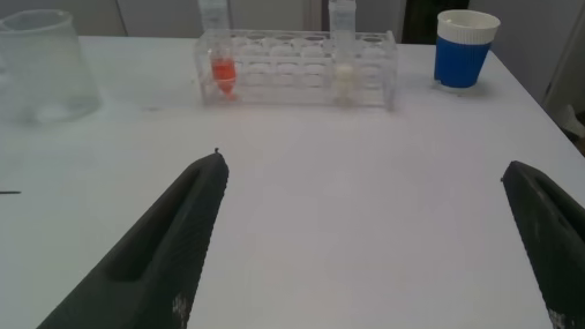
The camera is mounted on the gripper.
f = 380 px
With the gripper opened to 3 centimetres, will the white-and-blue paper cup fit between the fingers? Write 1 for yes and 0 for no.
0
